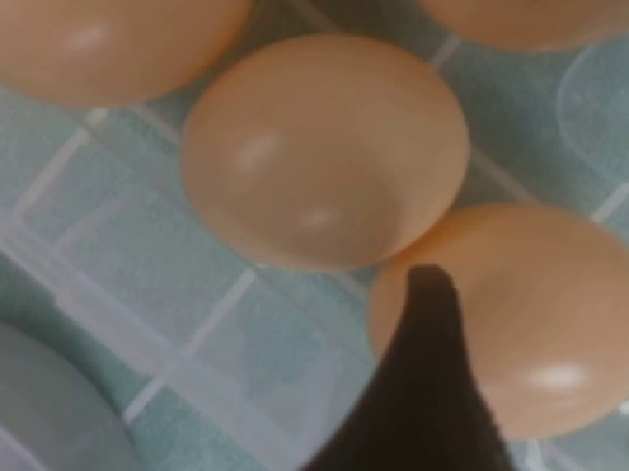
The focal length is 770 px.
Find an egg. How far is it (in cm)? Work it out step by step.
Position in the image: (327, 146)
Edges: (182, 152), (468, 152)
Size in the image = 468 - 182 = 286 px
True size: about 4.8 cm
Distance from the camera = focal length * true size / size in the image = 770 * 4.8 / 286 = 12.9 cm
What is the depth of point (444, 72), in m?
0.152
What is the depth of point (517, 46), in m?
0.126
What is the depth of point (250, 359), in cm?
16.5
